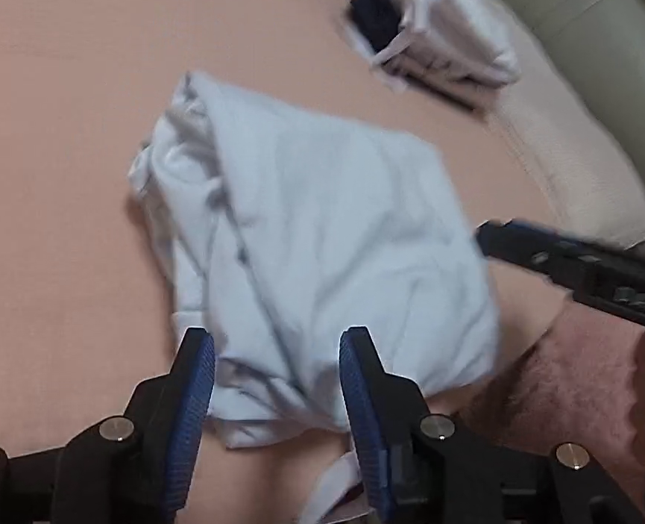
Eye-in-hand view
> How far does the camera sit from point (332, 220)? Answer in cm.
15.9 cm.
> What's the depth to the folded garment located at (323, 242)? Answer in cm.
15.4 cm.
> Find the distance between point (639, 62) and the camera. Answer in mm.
754 mm.
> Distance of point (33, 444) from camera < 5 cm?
No.
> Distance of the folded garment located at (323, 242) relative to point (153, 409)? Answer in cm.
8.6 cm.
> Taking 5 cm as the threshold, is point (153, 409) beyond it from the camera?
Yes.
